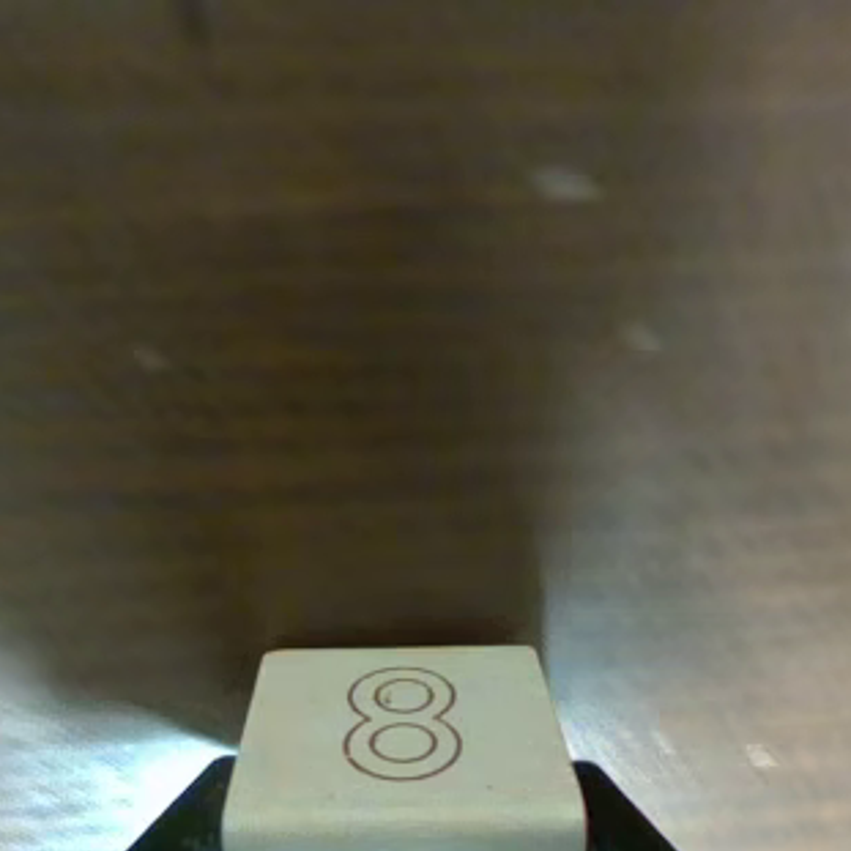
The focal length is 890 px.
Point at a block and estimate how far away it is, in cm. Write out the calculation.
Location: (406, 808)
Opposite edges: (225, 815), (584, 815)
Apparent span = 584 - 225 = 359 px
Physical span ≈ 3.0 cm
Depth = focal length * physical span / apparent span = 890 * 3.0 / 359 = 7.4 cm
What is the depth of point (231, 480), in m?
0.092
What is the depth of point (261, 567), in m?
0.096
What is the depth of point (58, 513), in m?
0.091
